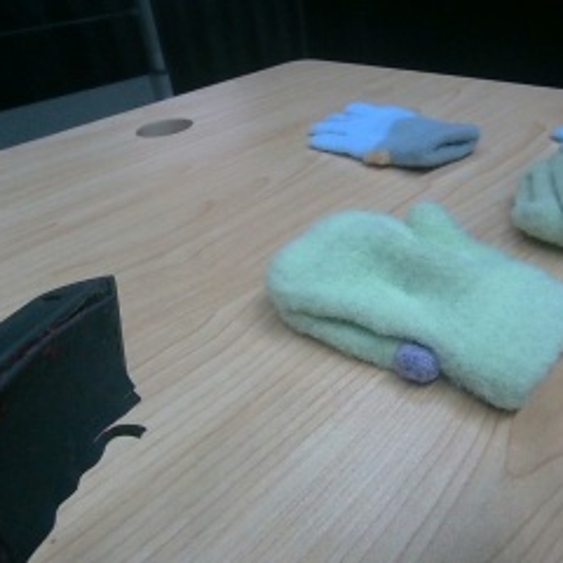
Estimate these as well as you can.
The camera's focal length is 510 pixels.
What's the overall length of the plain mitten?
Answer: 10.6cm.
